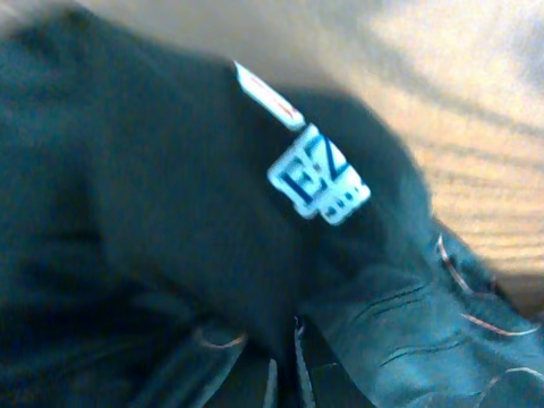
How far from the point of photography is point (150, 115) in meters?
0.11

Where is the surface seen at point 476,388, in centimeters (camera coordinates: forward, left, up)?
(13.3, -7.6, -6.9)

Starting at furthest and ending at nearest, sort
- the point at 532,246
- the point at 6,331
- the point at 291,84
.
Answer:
the point at 532,246 > the point at 291,84 > the point at 6,331

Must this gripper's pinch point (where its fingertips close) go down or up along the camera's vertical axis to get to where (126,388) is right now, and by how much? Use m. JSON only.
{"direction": "down", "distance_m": 0.019}

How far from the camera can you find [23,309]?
0.334 ft

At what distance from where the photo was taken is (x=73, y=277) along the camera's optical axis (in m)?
0.11

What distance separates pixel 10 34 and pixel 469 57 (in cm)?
15.9

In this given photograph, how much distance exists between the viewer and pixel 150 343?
110 mm

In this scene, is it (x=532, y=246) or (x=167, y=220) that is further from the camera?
(x=532, y=246)

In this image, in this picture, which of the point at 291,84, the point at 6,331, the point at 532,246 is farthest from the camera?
the point at 532,246

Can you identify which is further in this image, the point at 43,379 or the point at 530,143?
the point at 530,143

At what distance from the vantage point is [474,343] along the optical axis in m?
0.14

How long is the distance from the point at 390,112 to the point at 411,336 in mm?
81

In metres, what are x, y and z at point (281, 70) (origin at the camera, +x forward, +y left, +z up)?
(0.124, -0.003, 0.045)

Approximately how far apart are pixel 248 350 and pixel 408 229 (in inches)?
3.15

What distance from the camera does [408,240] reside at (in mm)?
129

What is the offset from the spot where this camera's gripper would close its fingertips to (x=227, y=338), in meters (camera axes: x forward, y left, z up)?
(0.017, 0.017, -0.007)

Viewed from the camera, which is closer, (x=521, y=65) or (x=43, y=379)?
(x=43, y=379)

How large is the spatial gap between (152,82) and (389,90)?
0.08m

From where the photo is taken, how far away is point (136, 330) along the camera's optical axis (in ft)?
0.36

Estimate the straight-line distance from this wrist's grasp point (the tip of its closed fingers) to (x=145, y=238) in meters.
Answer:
0.05

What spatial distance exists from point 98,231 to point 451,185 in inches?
4.89

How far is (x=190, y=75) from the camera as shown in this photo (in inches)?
4.55

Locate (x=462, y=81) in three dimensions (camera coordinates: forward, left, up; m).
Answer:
(0.144, -0.077, 0.049)

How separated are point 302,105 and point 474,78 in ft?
0.25

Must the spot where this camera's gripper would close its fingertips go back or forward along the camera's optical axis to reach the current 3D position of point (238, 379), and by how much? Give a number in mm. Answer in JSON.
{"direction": "back", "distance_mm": 32}

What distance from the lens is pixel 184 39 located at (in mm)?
117
